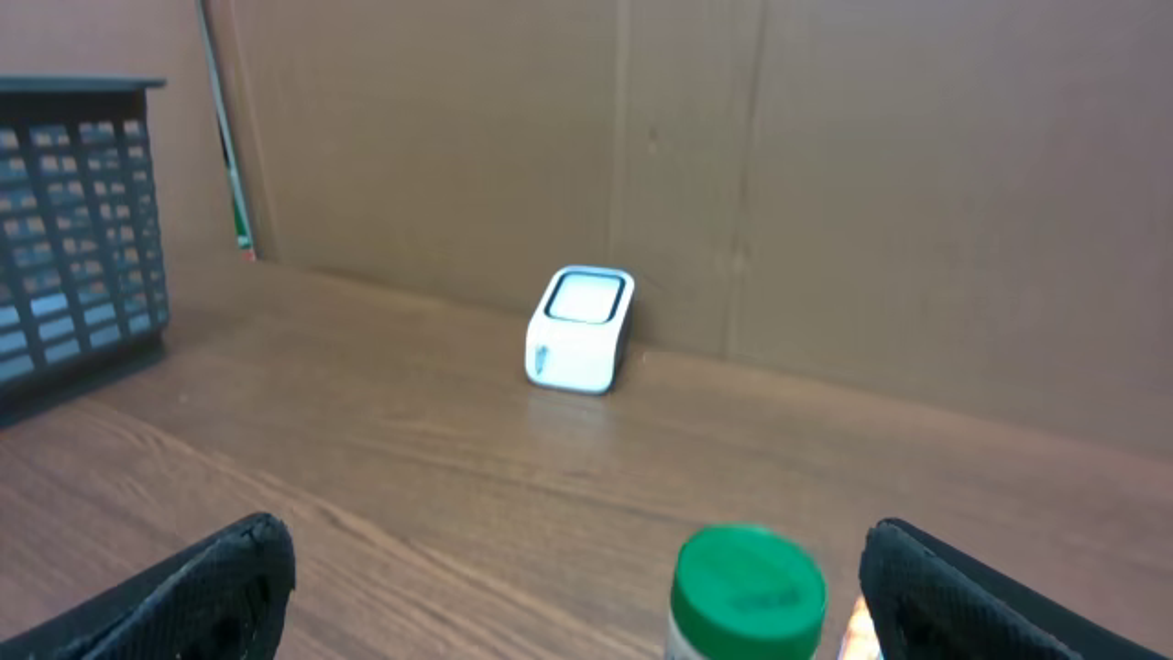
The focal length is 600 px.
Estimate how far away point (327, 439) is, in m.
0.500
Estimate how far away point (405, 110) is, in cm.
75.8
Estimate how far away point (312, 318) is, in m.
0.750
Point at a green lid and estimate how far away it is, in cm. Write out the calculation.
Pixel: (746, 585)
Endpoints: (673, 592), (825, 592)
Size in pixels = 825 - 673 = 152 px
Real size ~ 6.5 cm
Depth = focal length * real size / size in pixels = 600 * 6.5 / 152 = 25.7 cm
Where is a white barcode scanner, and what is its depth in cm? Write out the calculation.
Pixel: (580, 323)
Endpoints: (533, 320), (627, 335)
Size in pixels = sqrt((627 - 533)**2 + (335 - 320)**2) = 95 px
Real size ~ 9.3 cm
Depth = focal length * real size / size in pixels = 600 * 9.3 / 95 = 58.7 cm
